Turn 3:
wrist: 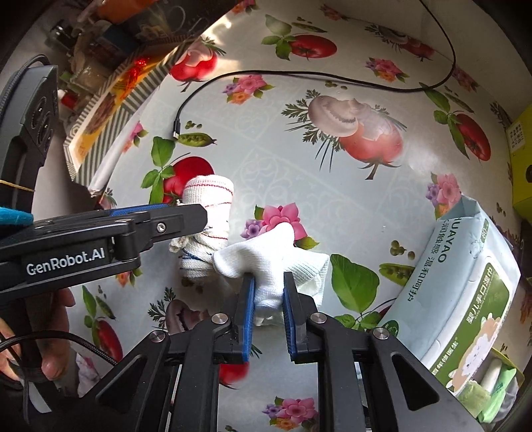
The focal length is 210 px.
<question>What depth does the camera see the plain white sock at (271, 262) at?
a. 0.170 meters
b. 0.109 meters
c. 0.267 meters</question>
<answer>b</answer>
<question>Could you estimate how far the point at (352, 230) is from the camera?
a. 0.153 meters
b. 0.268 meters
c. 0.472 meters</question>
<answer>a</answer>
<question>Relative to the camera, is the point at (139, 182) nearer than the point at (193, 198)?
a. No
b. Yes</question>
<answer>a</answer>
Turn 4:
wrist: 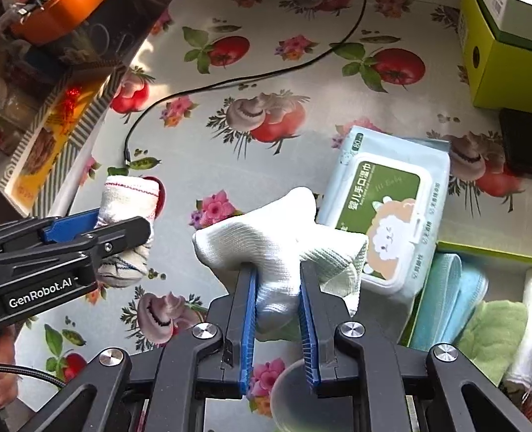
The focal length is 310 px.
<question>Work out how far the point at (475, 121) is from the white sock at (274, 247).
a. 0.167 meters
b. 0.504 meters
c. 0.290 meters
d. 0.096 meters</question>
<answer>c</answer>
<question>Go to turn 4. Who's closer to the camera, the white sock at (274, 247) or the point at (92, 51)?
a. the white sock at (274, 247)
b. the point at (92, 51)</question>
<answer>a</answer>
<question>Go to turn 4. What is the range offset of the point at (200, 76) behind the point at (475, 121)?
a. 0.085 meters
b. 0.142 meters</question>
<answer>b</answer>
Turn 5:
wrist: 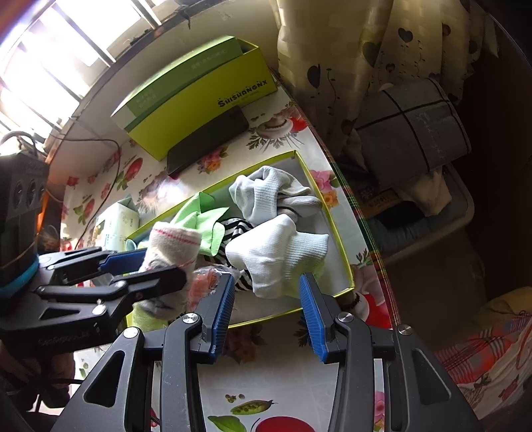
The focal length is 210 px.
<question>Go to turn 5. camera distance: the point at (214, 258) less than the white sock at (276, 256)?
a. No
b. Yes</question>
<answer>a</answer>
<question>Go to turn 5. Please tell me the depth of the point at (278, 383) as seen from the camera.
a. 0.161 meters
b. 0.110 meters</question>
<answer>a</answer>
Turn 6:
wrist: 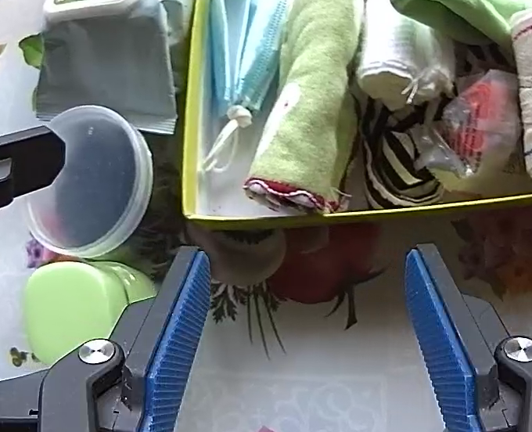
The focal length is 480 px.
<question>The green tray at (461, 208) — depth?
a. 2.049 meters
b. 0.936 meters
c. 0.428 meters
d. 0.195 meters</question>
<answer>d</answer>
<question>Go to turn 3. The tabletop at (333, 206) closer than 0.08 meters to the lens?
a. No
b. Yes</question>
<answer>a</answer>
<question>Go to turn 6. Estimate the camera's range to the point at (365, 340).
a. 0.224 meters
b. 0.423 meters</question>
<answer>a</answer>
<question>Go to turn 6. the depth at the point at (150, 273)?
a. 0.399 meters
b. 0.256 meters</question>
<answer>b</answer>
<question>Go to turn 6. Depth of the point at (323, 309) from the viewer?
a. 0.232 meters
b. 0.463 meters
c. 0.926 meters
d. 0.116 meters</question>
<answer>a</answer>
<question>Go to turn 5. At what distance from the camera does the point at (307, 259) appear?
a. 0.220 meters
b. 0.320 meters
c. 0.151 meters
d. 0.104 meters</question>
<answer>c</answer>
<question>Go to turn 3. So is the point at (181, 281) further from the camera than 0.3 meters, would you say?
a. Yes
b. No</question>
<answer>b</answer>
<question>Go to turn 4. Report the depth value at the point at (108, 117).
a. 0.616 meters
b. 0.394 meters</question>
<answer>b</answer>
